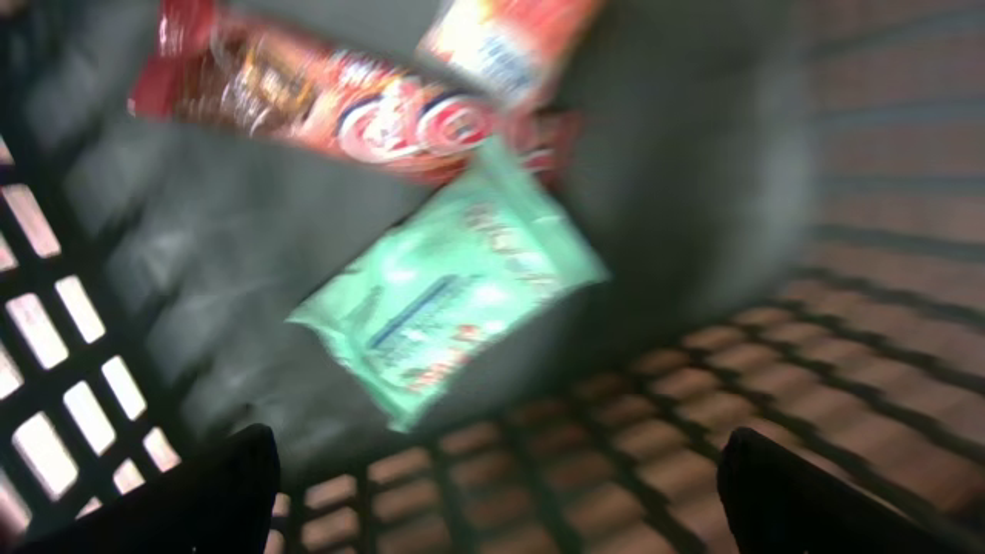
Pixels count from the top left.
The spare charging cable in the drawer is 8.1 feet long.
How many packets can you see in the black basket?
Three packets
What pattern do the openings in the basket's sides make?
They form a grid of small, roughly rectangular holes.
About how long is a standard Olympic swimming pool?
A standard Olympic swimming pool is about 50 metres long.
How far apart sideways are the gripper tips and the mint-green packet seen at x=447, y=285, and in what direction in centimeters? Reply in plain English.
Should be 2.2 cm to the left.
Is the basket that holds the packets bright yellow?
No, the basket is black.
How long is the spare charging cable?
8.1 feet
